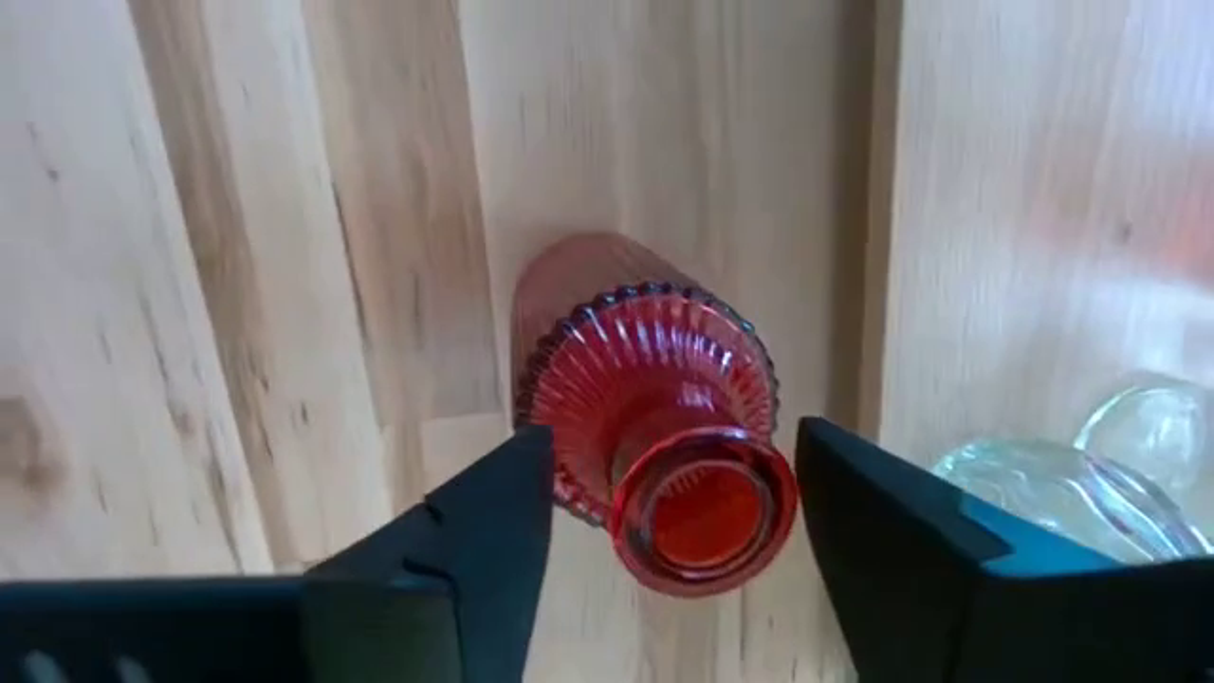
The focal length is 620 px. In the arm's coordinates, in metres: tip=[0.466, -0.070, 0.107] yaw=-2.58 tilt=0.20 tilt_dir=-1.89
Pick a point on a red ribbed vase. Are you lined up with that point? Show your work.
Red ribbed vase: at (645, 361)
Where the gripper would land: (679, 447)
Gap right in the picture ~ -0.005 m
Gap up in the picture ~ 0.013 m
Picture right, in the arm's axes = (cos(yaw), sin(yaw)) = (cos(-2.58), sin(-2.58)) = (-0.846, -0.533)
Picture up, in the arm's axes = (-sin(yaw), cos(yaw)) = (0.533, -0.846)
Move = gap right * picture right + gap up * picture up = -0.005 * (-0.846, -0.533) + 0.013 * (0.533, -0.846) = (0.011, -0.008) m
New position = tip + move = (0.466, -0.070) + (0.011, -0.008) = (0.477, -0.078) m
Distance to move = sqrt(0.011**2 + (-0.008)**2) = 0.014 m
Lined up (within 0.02 m)? 0.014 < 0.02, so yes
